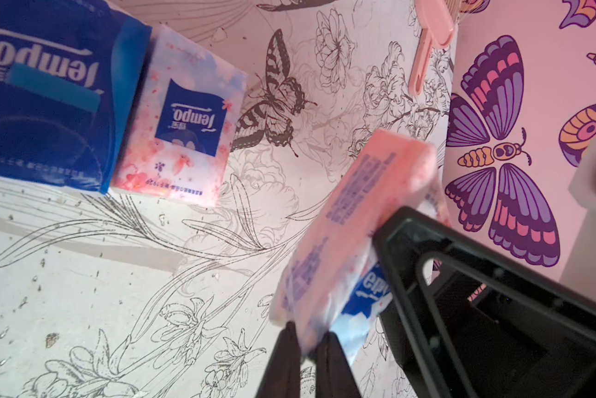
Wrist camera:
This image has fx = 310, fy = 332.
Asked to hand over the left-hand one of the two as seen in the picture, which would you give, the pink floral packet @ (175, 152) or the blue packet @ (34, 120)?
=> the blue packet
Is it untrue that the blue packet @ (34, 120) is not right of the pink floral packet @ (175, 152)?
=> no
